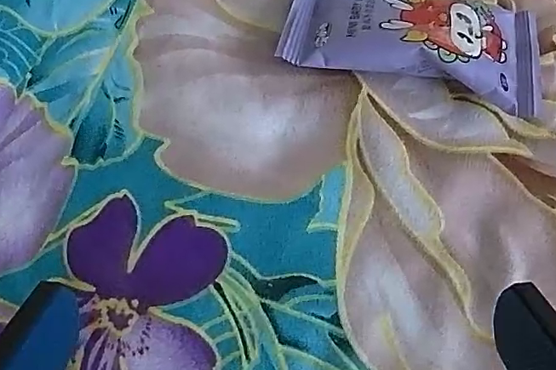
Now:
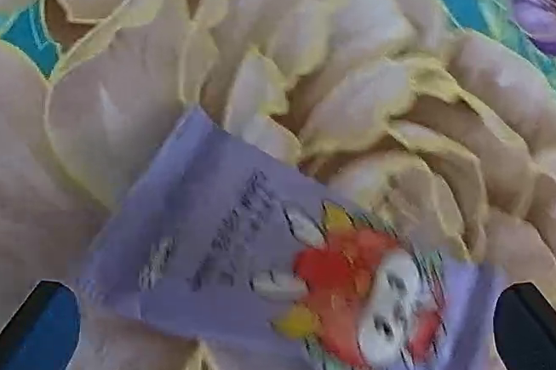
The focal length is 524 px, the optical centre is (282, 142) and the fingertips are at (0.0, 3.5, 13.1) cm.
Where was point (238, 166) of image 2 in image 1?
out of view
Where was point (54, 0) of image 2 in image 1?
out of view
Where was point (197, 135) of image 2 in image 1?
out of view
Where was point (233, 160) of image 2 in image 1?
out of view
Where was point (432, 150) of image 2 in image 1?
out of view
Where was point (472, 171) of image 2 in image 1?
out of view
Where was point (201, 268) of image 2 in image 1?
[349, 27]
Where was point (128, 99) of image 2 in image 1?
out of view
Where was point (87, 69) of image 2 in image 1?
out of view
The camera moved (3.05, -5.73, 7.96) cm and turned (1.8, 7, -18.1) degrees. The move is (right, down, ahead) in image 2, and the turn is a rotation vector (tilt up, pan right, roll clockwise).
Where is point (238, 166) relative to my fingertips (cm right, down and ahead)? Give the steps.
In image 1: out of view, so can't triangulate
Depth ≈ 13.6 cm
Right of the camera = (x - centre x) × depth / focal length = (238 - 282) × 13.6 / 524 = -1.1 cm
Down from the camera = (y - centre y) × depth / focal length = (166 - 142) × 13.6 / 524 = 0.6 cm
From the fingertips = (right, down, depth) - fingertips = (-1.1, 0.6, 13.6) - (0.0, 3.5, 13.1) = (-1.1, -2.9, 0.5) cm
Would the fingertips close on that exact spot? no
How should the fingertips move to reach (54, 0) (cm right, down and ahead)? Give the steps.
In image 1: out of view, so can't triangulate
Depth ≈ 14.9 cm
Right of the camera ≈ -7.2 cm
Down from the camera ≈ -4.5 cm
From the fingertips = (right, down, depth) - fingertips = (-7.2, -4.5, 14.9) - (0.0, 3.5, 13.1) = (-7.2, -8.0, 1.8) cm
Would the fingertips close on that exact spot? no
